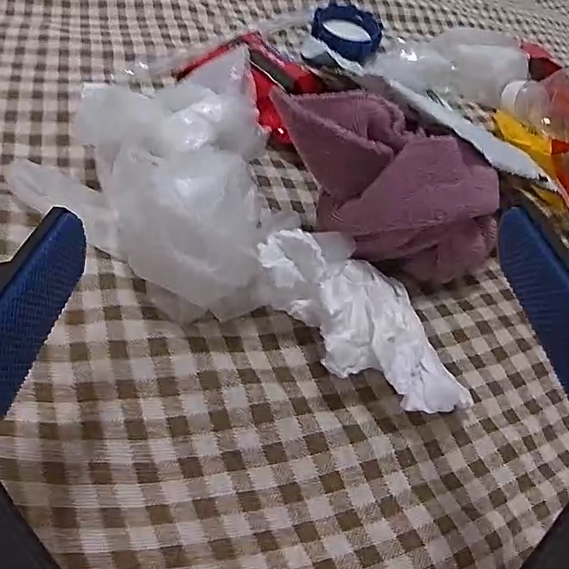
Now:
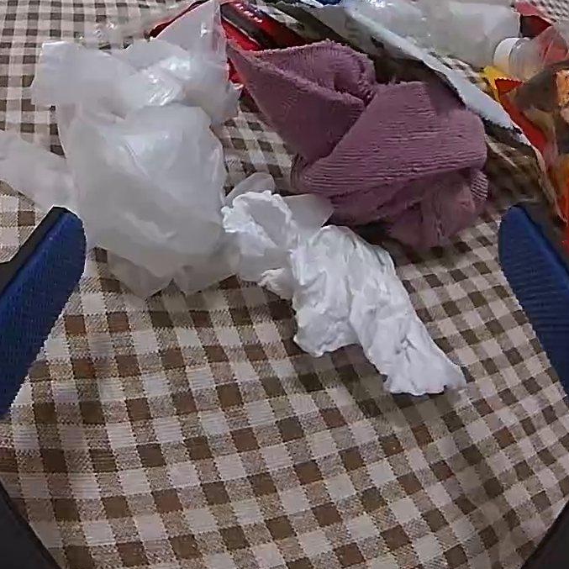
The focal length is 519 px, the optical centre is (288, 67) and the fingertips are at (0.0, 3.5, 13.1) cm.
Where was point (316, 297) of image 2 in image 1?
[342, 325]
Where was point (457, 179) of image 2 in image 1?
[472, 225]
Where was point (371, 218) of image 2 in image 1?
[391, 255]
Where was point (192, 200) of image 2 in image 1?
[229, 236]
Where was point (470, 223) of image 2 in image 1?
[480, 262]
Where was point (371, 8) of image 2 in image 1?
[404, 63]
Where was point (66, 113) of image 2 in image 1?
[107, 152]
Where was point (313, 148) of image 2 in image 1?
[345, 191]
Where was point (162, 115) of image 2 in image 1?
[201, 157]
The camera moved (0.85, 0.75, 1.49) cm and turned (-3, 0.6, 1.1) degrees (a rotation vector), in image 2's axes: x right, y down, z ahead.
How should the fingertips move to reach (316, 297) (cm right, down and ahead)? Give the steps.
Match in image 1: (342, 325)
Lens distortion: too large to triangulate
Estimated depth ≈ 12.8 cm
Right of the camera ≈ 0.8 cm
Down from the camera ≈ 6.1 cm
From the fingertips = (right, down, depth) − fingertips = (0.8, 6.1, 12.8) − (0.0, 3.5, 13.1) = (0.8, 2.6, -0.3) cm
Is that point where the fingertips would close? no
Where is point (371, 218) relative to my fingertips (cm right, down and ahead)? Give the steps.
Match in image 1: (391, 255)
Lens distortion: too large to triangulate
Estimated depth ≈ 17.7 cm
Right of the camera ≈ 3.0 cm
Down from the camera ≈ 5.4 cm
From the fingertips = (right, down, depth) − fingertips = (3.0, 5.4, 17.7) − (0.0, 3.5, 13.1) = (3.0, 1.9, 4.6) cm
Is that point where the fingertips would close? no
